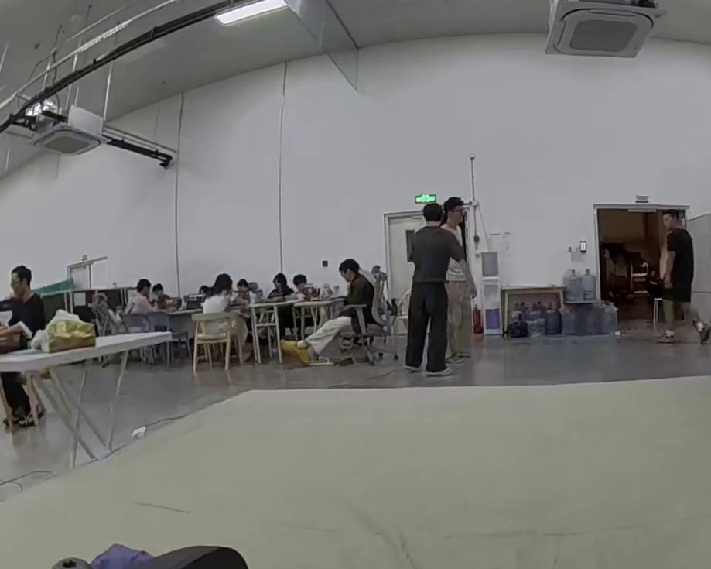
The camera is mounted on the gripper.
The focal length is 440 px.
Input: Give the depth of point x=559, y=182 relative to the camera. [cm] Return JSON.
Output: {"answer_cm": 647.9}
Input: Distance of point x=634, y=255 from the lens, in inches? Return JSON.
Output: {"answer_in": 259.4}
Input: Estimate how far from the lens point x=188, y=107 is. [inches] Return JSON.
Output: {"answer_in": 343.9}
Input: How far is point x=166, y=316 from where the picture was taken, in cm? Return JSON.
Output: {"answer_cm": 604.5}
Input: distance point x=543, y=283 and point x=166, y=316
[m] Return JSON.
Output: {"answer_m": 5.713}
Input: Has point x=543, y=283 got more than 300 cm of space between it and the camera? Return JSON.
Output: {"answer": true}
